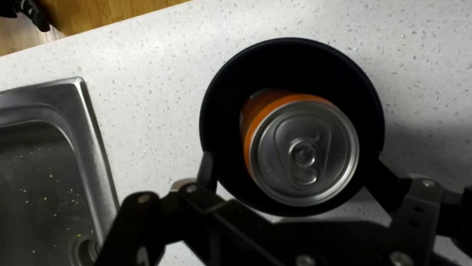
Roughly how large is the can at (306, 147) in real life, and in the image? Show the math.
Real size ~ 5.8 cm
Edges: (243, 147), (359, 147)
Apparent size = 359 - 243 = 116 px
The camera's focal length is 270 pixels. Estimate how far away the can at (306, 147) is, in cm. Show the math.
Distance from the camera = focal length * real size / apparent size = 270 * 5.8 / 116 = 13.5 cm
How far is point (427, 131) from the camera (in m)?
0.21
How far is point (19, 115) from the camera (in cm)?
32.4
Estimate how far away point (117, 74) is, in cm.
28.0
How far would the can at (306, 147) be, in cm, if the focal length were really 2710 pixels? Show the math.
Distance from the camera = focal length * real size / apparent size = 2710 * 5.8 / 116 = 135.5 cm
